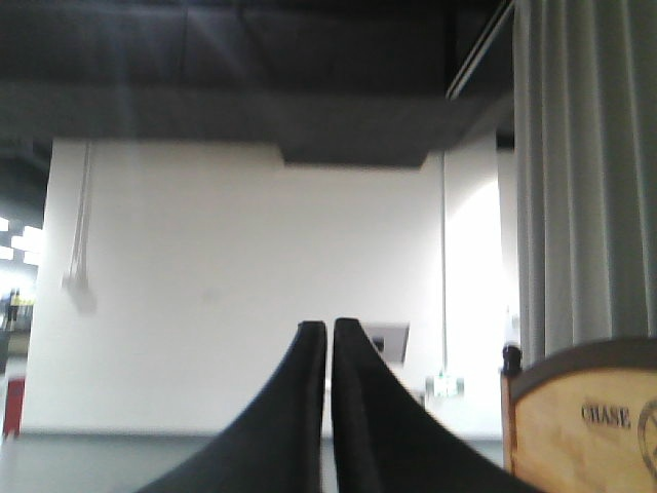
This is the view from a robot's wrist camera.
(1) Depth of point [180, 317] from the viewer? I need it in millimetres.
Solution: Around 4894 mm.
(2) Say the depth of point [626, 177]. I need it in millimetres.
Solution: Looks like 1226 mm.
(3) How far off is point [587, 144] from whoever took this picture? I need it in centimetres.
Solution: That's 138.3 cm.
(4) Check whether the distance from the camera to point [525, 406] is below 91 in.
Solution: yes
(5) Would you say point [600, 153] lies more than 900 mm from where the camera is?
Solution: yes
